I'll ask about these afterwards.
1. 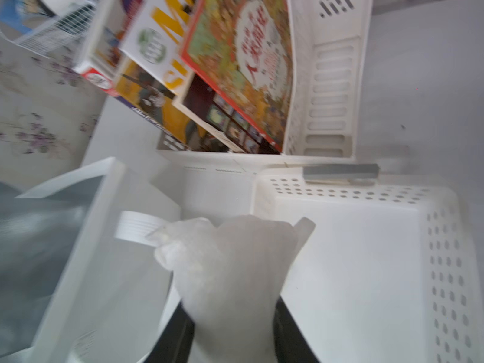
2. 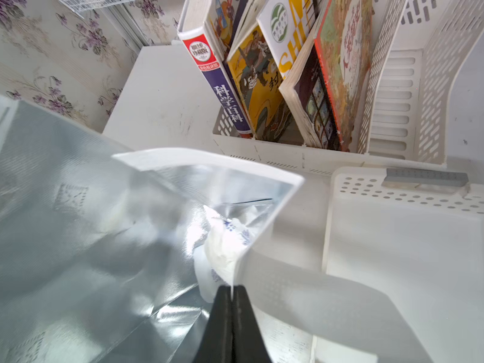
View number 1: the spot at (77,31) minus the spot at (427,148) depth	72 mm.
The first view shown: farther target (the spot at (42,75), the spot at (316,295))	The spot at (42,75).
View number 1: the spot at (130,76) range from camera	218 mm.
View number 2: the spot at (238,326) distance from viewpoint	71 mm.
